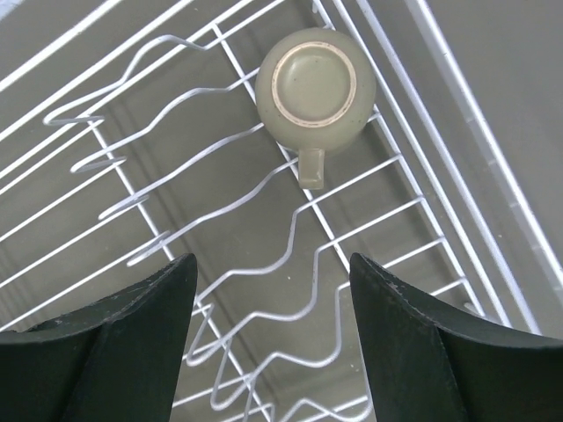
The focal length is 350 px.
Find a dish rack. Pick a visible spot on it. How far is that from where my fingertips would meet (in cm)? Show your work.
Where the fingertips would meet: at (272, 260), depth ≈ 14.9 cm
Dish rack: at (167, 180), depth ≈ 26.3 cm
Ahead = object depth − fingertip depth = 26.3 − 14.9 = 11.4 cm
Right of the fingertips ≈ -8.3 cm
Down from the fingertips ≈ -4.6 cm
Distance = √(ahead² + right² + down²) = √(11.4² + (-8.3)² + (-4.6)²) = 14.8 cm
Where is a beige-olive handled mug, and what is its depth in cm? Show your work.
Position in the image: (315, 79)
Edge pixels: (284, 38), (347, 145)
Size in pixels = √((347 − 284)² + (145 − 38)²) = 124 px
Actual size ≈ 6.1 cm
Depth = focal length × actual size ÷ size in pixels = 350 × 6.1 ÷ 124 = 17.2 cm
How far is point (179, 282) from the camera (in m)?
0.122
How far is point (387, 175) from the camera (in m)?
0.238
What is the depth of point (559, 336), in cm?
23.5
